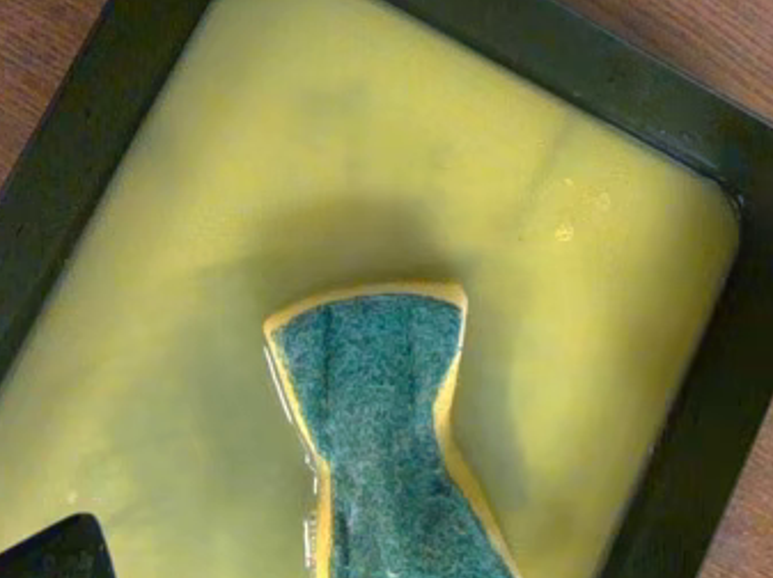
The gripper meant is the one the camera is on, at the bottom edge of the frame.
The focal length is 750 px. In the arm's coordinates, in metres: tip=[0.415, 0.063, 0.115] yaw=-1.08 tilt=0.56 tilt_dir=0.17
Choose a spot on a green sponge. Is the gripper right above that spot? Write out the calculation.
Green sponge: pixel (418, 576)
Going straight down, the gripper lands at: (409, 450)
Offset right in the image ≈ 0.003 m
Offset up in the image ≈ -0.031 m
Image right, in the arm's axes = (cos(yaw), sin(yaw)) = (cos(-1.08), sin(-1.08)) = (0.471, -0.882)
Image up, in the arm's axes = (-sin(yaw), cos(yaw)) = (0.882, 0.471)
Move = offset right × image right + offset up × image up = 0.003 × (0.471, -0.882) + (-0.031) × (0.882, 0.471) = (-0.026, -0.017) m
New position = tip + move = (0.415, 0.063) + (-0.026, -0.017) = (0.389, 0.046) m
Length of the move = √((-0.026)² + (-0.017)²) = 0.031 m
Lined up (within 0.02 m)? 0.031 ≥ 0.02, so no
